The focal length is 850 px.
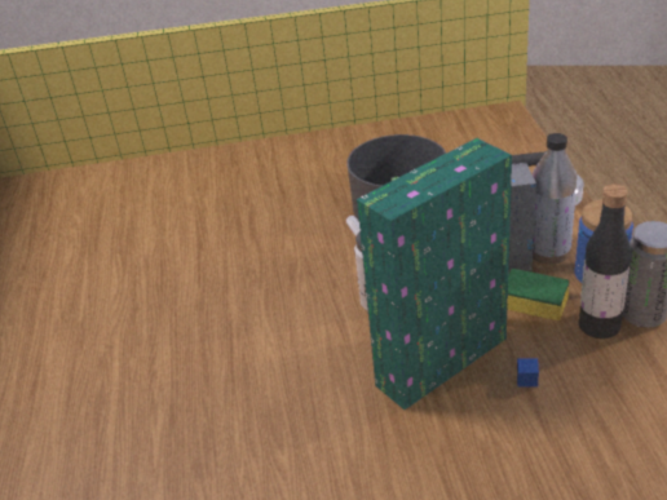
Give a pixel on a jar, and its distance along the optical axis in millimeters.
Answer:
(650, 273), 1121 millimeters

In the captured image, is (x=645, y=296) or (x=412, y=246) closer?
(x=412, y=246)

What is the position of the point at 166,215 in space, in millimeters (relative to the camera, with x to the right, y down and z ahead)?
(-294, -62, 1535)

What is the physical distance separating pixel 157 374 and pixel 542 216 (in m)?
0.607

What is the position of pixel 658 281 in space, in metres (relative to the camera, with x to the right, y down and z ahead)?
(0.440, 0.042, 1.126)

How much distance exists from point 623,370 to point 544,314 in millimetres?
143

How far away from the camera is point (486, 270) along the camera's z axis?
1089 mm

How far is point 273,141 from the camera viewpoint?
1.710 meters

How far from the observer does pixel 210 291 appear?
4.435 feet

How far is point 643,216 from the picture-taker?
275.0 cm

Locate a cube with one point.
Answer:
(528, 372)

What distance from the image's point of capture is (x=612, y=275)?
110.8cm

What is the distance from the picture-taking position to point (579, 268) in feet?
4.130

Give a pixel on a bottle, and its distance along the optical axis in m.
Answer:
(606, 269), 1.103 m

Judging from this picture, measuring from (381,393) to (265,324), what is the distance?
0.745 feet

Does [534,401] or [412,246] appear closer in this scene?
[412,246]

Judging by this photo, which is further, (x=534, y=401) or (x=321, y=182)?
(x=321, y=182)

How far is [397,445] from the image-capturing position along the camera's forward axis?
1.070 m

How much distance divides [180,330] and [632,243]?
26.10 inches

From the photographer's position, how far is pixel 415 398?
43.95 inches

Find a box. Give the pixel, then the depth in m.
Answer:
[437,268], 1.020 m
